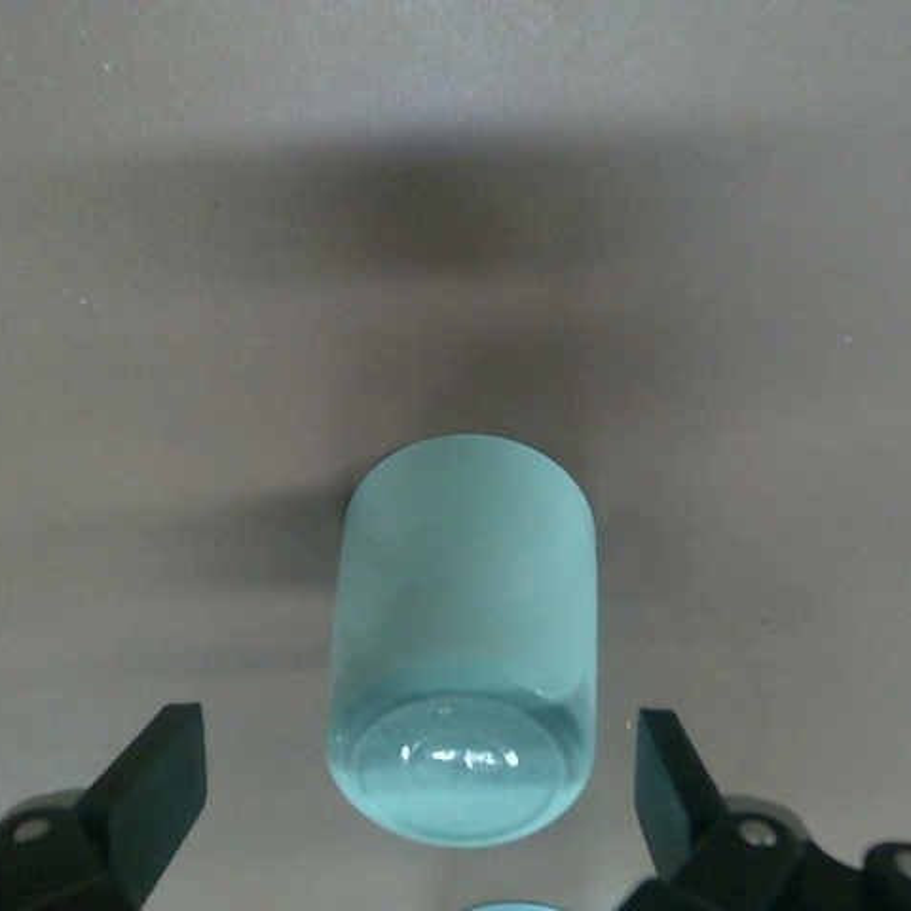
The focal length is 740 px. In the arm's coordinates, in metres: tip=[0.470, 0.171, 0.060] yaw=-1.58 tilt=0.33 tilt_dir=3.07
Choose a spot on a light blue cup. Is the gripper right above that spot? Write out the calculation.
Light blue cup: at (462, 669)
Where the gripper would land: (429, 725)
Gap right in the picture ≈ 0.009 m
Gap up in the picture ≈ 0.028 m
Picture right, in the arm's axes = (cos(yaw), sin(yaw)) = (cos(-1.58), sin(-1.58)) = (-0.009, -1.000)
Picture up, in the arm's axes = (-sin(yaw), cos(yaw)) = (1.000, -0.009)
Move = gap right × picture right + gap up × picture up = 0.009 × (-0.009, -1.000) + 0.028 × (1.000, -0.009) = (0.028, -0.009) m
New position = tip + move = (0.470, 0.171) + (0.028, -0.009) = (0.498, 0.162) m
Distance to move = √(0.028² + (-0.009)²) = 0.029 m
Lined up (within 0.02 m)? 0.029 ≥ 0.02, so no
